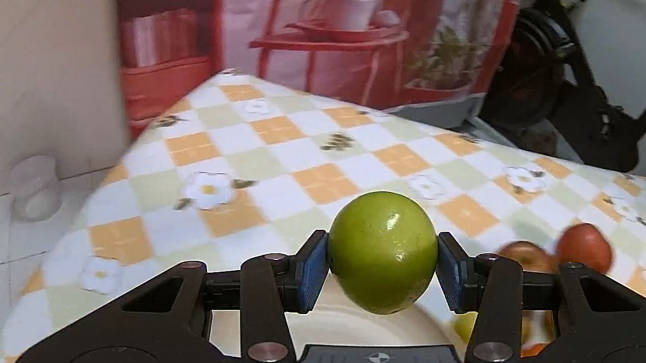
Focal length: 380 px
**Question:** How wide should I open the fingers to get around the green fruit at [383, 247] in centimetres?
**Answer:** 4.2

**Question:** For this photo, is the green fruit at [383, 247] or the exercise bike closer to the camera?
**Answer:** green fruit

